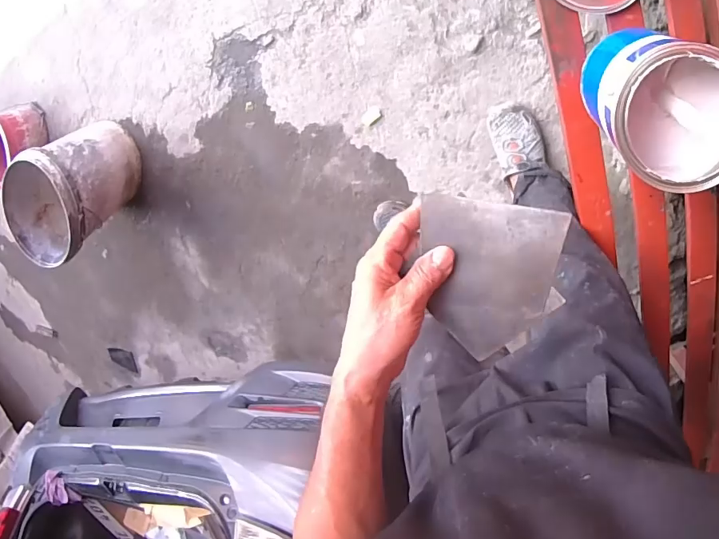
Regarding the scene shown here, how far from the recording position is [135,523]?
142.5 centimetres

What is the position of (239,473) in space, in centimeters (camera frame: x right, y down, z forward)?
(-27.4, 41.3, 95.6)

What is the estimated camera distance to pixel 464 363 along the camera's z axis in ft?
2.391

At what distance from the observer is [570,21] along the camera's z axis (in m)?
0.551

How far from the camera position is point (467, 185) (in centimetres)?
122.1

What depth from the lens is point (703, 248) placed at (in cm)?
66.6

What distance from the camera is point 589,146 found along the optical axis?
632mm

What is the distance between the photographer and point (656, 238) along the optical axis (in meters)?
0.670

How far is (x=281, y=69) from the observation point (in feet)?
3.786

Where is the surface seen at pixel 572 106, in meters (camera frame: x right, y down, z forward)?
(0.281, -0.229, 0.606)

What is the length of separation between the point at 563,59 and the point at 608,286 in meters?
0.318

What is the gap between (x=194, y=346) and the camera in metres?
1.742

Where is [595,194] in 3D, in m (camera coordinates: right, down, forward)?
(0.346, -0.115, 0.666)
